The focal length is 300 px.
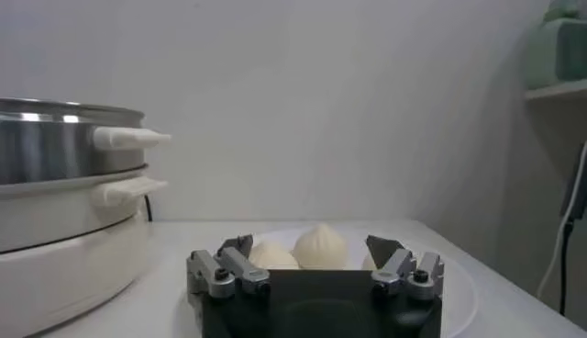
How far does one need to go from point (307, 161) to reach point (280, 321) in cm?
55.2

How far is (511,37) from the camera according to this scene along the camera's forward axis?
0.647m

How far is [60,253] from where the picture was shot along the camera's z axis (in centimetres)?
28.1

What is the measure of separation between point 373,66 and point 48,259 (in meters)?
0.621

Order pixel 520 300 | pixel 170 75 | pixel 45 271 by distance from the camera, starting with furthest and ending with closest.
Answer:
1. pixel 170 75
2. pixel 520 300
3. pixel 45 271

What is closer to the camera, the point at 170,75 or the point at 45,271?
the point at 45,271

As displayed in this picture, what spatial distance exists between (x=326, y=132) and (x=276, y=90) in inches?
5.54

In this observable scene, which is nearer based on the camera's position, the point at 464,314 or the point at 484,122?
the point at 464,314

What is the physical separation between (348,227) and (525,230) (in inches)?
17.65

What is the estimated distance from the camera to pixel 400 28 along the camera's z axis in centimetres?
63.6

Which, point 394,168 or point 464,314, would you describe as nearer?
point 464,314

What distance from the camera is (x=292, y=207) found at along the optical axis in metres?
0.682

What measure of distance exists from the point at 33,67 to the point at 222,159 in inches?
17.20

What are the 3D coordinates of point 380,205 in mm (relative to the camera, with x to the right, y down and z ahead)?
(191, 80, 689)

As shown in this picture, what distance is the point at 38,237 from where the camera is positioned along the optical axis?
26.8 centimetres

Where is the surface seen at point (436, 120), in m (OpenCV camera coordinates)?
(0.311, -0.110, 0.667)

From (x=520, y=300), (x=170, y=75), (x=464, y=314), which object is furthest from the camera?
(x=170, y=75)

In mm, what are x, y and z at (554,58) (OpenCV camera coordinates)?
(528, -229, 611)

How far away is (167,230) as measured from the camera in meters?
0.606

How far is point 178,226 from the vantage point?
63.2 cm

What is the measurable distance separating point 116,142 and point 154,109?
0.378 meters

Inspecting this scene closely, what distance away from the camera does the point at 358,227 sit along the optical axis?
0.631m

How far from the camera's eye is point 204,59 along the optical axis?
0.634m
